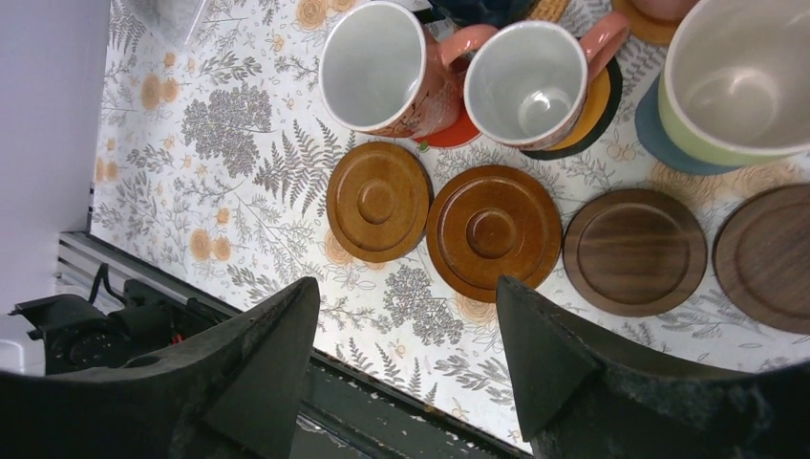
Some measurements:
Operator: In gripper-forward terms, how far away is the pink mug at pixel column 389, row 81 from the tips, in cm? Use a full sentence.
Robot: The approach depth from the fingertips to the pink mug at pixel column 389, row 81 is about 21.3 centimetres.
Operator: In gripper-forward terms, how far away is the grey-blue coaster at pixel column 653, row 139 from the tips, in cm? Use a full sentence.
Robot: The approach depth from the fingertips to the grey-blue coaster at pixel column 653, row 139 is about 14.8 centimetres.
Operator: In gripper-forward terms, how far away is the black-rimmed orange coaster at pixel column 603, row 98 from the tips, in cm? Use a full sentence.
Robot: The approach depth from the fingertips to the black-rimmed orange coaster at pixel column 603, row 98 is about 18.0 centimetres.
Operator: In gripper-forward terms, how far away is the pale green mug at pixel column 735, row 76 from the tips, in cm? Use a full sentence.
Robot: The approach depth from the fingertips to the pale green mug at pixel column 735, row 76 is about 15.8 centimetres.
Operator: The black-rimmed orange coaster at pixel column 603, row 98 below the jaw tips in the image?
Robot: No.
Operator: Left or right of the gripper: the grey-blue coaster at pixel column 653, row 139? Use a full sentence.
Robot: To bring the tool in line with the grey-blue coaster at pixel column 653, row 139, nudge it right.
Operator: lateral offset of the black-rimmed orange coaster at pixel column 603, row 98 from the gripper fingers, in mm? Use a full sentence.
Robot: The left/right displacement of the black-rimmed orange coaster at pixel column 603, row 98 relative to the tool tip is 139 millimetres to the right.
